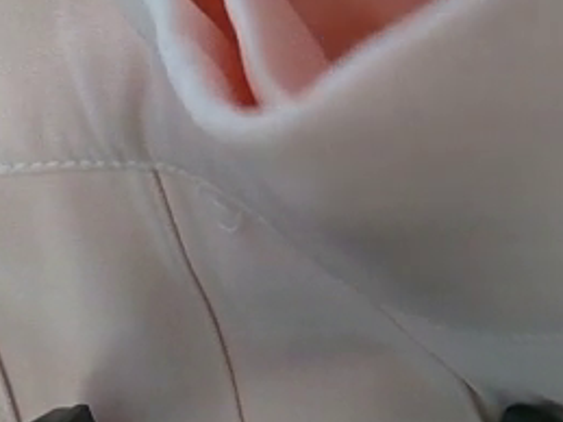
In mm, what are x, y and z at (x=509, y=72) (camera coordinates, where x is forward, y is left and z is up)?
(97, -26, 15)

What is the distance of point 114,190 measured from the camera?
0.436ft

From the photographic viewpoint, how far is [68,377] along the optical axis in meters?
0.15

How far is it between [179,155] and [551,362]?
0.199 ft

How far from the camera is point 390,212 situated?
109 mm

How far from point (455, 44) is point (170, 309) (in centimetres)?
6.7

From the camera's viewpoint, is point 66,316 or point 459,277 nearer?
point 459,277

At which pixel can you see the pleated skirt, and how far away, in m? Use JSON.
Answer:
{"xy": [344, 120], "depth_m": 0.103}

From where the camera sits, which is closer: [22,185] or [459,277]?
[459,277]

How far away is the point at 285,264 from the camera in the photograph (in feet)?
0.42

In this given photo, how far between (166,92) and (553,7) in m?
0.05

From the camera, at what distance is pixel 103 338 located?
14.6 centimetres

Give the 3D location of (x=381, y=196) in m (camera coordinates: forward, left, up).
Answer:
(0.108, -0.013, 0.002)

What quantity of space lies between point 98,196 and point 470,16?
2.58 inches

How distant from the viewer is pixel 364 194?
0.355 feet

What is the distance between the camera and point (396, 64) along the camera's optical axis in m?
0.10

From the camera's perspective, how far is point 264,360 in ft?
0.46
